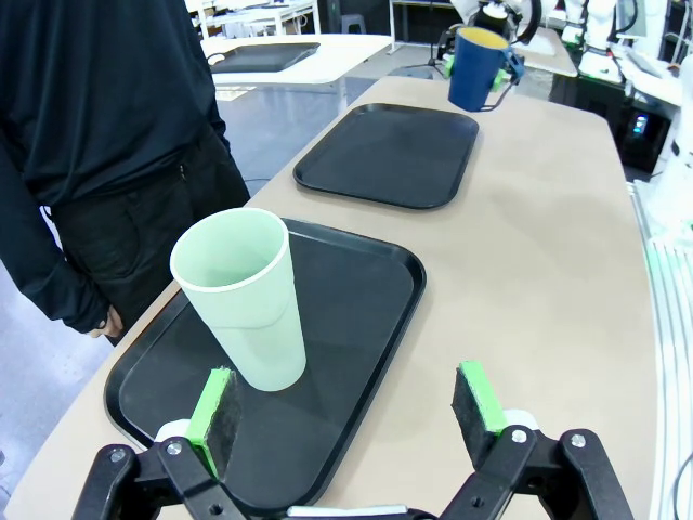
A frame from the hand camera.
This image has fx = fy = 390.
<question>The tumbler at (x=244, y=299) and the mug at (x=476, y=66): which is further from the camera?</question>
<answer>the mug</answer>
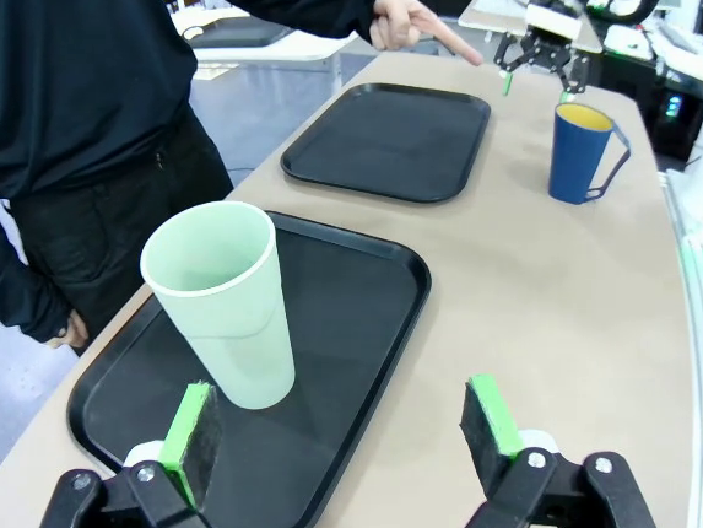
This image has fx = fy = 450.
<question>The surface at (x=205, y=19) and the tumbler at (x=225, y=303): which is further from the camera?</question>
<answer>the surface at (x=205, y=19)</answer>
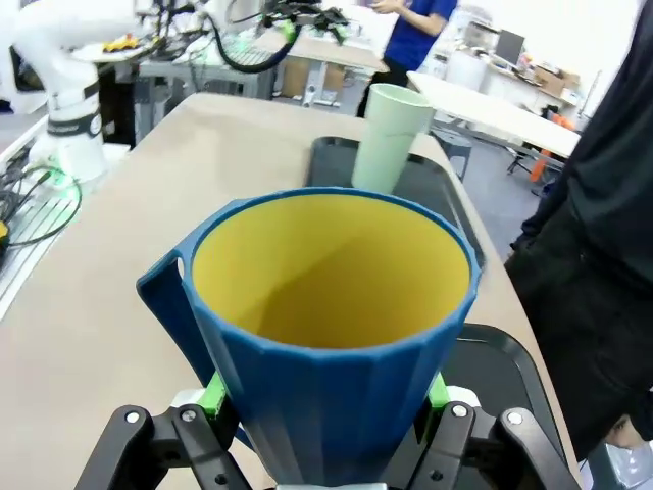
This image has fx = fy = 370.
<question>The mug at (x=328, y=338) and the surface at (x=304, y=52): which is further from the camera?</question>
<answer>the surface at (x=304, y=52)</answer>
